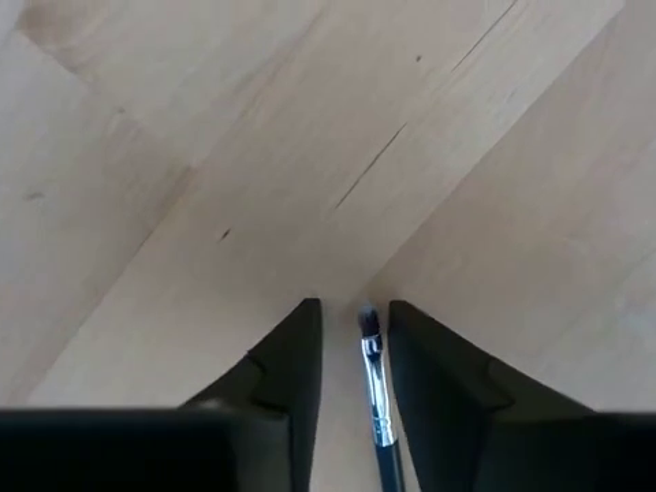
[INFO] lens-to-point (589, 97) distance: 88 mm
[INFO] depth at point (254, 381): 65 mm
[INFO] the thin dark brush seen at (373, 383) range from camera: 106 mm
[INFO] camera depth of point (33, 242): 95 mm
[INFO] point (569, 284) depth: 99 mm
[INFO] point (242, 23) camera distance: 83 mm
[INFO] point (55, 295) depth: 99 mm
